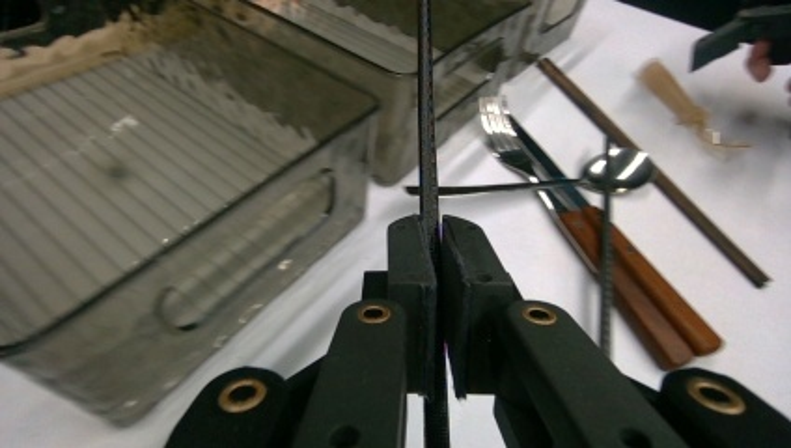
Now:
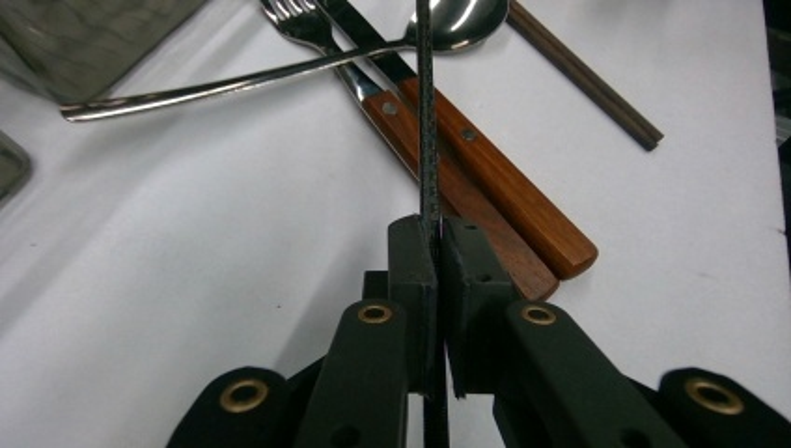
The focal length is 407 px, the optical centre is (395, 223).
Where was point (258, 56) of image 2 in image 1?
[486, 174]
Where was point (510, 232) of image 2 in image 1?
[660, 317]
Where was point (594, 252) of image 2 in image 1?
[720, 342]
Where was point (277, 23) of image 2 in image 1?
[497, 154]
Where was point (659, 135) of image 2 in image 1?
[766, 278]
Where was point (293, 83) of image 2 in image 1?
[509, 194]
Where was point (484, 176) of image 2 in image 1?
[642, 278]
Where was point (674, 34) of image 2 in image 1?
[780, 208]
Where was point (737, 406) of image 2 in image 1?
on the gripper
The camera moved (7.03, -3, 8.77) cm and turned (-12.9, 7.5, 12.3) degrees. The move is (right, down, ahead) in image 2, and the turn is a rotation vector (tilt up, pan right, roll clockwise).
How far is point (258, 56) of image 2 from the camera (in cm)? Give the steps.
Same point in image 1: (486, 174)
Lens distortion: small
Corrected for the turn = (486, 174) rotated by (12.9, -7.5, -12.3) degrees = (412, 66)
Disparity in x = 412 - 258 = 154 px
Pixels from centre = 412 - 395 = 17 px
Depth = (focal length × move right - pixels from centre × move ahead) / disparity = (407 × 7.03 - 17 × 8.77) / 154 = (2861.21 - 149.09) / 154 = 2712.12 / 154 = 17.6 cm
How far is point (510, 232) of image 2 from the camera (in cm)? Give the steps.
Same point in image 1: (660, 317)
Lens distortion: small
Corrected for the turn = (660, 317) rotated by (12.9, -7.5, -12.3) degrees = (591, 173)
Disparity in x = 591 - 510 = 81 px
Pixels from centre = 591 - 395 = 196 px
Depth = (focal length × move right - pixels from centre × move ahead) / disparity = (407 × 7.03 - 196 × 8.77) / 81 = (2861.21 - 1718.92) / 81 = 1142.29 / 81 = 14.1 cm
